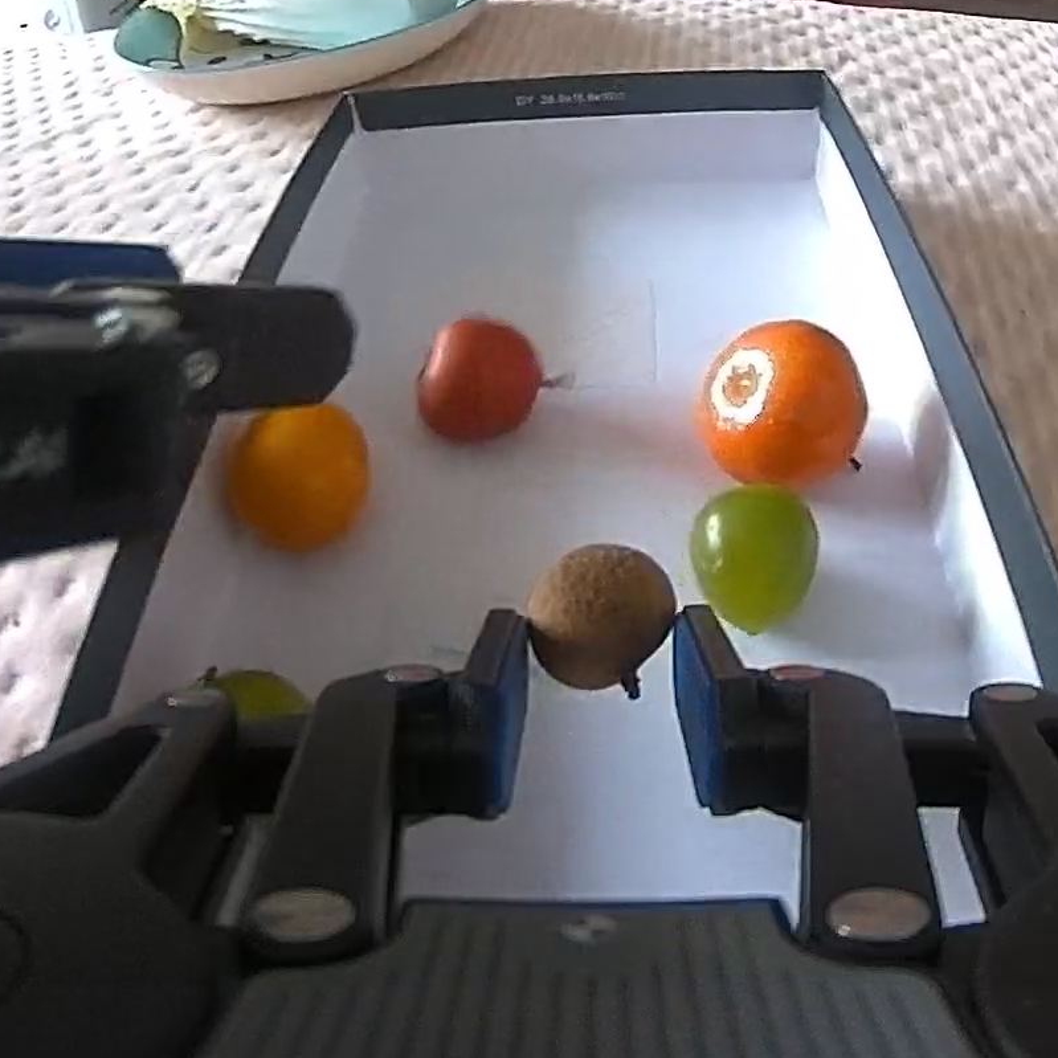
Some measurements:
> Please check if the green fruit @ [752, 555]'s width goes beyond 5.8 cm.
No.
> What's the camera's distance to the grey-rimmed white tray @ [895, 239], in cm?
About 25.5 cm.
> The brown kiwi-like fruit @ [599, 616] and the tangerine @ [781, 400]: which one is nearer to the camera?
The brown kiwi-like fruit.
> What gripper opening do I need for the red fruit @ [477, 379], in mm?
About 28 mm.
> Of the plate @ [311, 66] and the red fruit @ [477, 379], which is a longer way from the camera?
The plate.
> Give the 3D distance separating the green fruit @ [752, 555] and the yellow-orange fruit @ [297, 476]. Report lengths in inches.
About 4.0 in.
